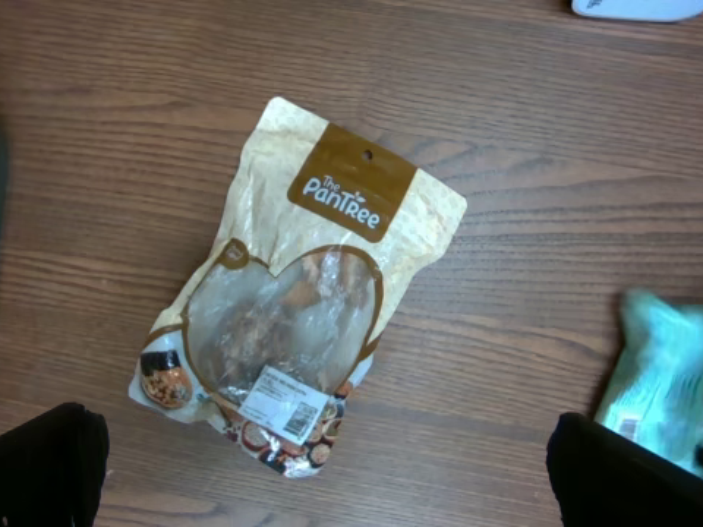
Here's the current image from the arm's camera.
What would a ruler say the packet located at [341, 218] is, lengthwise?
about 8.6 in
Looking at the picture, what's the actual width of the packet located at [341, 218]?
about 5.2 in
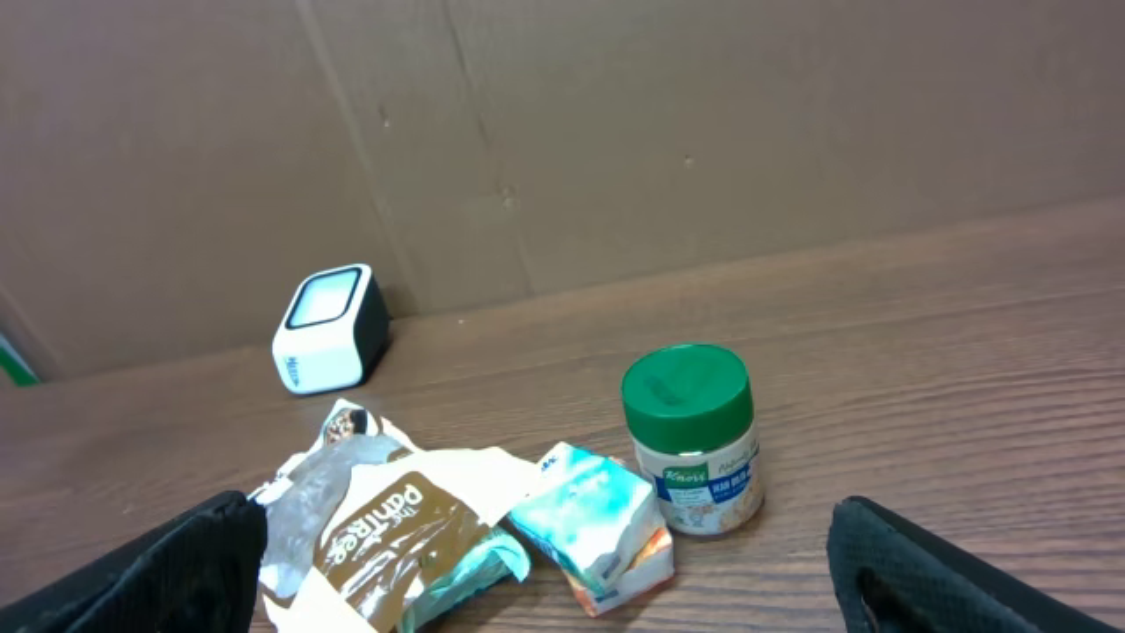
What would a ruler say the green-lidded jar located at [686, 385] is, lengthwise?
about 3.9 in
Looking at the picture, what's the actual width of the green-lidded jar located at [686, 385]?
about 2.4 in
